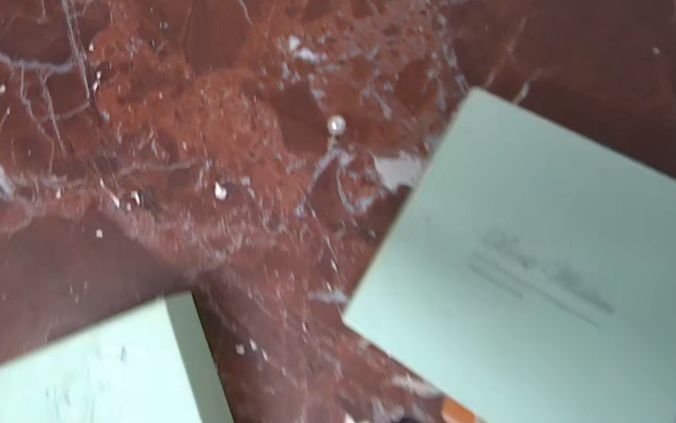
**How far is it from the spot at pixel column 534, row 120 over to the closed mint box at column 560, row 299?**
5.5 centimetres

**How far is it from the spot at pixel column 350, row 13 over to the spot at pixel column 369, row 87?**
3.4 centimetres

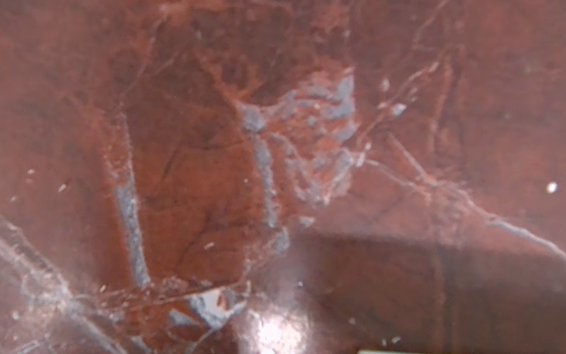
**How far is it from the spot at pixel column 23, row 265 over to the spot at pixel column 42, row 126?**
3.0 centimetres

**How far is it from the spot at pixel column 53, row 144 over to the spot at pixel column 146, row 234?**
2.7 centimetres

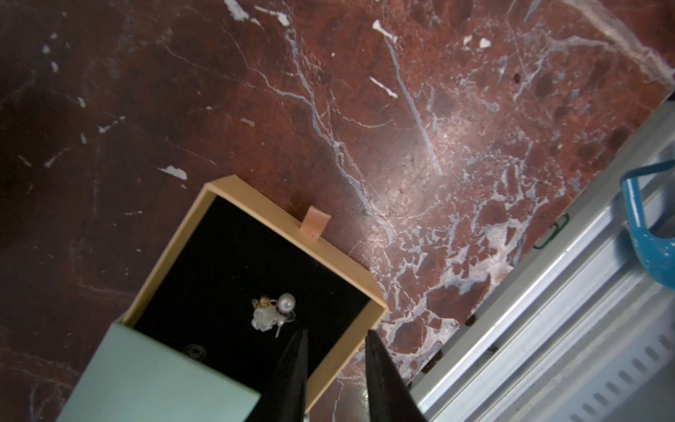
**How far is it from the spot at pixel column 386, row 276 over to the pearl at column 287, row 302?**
5.8 centimetres

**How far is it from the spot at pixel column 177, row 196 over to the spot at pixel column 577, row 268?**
22.9 centimetres

